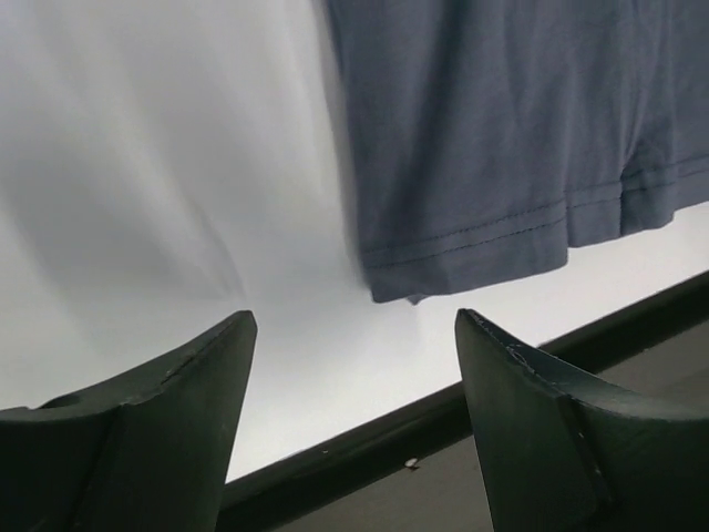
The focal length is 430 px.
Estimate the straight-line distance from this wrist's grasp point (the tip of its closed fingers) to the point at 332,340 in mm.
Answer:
29

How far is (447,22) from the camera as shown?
13.8 cm

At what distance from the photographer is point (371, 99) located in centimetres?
14.2

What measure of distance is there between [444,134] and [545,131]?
0.040 meters

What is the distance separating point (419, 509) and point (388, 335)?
110 millimetres

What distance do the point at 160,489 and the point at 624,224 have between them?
7.82 inches

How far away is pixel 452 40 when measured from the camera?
0.457ft

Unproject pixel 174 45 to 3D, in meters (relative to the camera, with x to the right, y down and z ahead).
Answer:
(-0.053, -0.064, 0.123)

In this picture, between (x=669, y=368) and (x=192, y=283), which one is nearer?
(x=192, y=283)

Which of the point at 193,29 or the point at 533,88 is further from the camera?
the point at 533,88

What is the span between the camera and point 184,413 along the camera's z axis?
0.299 feet

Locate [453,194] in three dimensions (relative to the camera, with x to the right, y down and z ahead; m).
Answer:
(0.034, -0.027, 0.155)

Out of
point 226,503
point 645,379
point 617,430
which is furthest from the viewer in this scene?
point 645,379

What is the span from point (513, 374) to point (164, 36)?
0.129m

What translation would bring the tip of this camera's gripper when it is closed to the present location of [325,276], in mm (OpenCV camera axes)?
(-11, -15, 14)

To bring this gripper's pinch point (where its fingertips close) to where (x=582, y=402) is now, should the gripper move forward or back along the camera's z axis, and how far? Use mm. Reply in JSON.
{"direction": "back", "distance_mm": 78}

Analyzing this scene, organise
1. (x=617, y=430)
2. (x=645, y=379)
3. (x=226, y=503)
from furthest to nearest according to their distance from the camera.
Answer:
1. (x=645, y=379)
2. (x=226, y=503)
3. (x=617, y=430)

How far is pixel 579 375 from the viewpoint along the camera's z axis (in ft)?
0.295

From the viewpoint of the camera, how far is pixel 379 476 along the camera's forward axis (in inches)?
8.32

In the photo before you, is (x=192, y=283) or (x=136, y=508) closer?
(x=136, y=508)

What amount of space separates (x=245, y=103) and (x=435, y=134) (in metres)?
0.064

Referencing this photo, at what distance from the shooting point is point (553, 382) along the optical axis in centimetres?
8.5

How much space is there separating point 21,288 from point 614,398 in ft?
0.524

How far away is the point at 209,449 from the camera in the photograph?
0.350 ft

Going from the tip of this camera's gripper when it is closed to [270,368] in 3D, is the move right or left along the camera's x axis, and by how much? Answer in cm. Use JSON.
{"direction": "left", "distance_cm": 3.3}

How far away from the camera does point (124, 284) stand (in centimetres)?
14.1

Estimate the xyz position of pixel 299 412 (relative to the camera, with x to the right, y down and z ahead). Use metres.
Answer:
(-0.025, 0.061, 0.183)
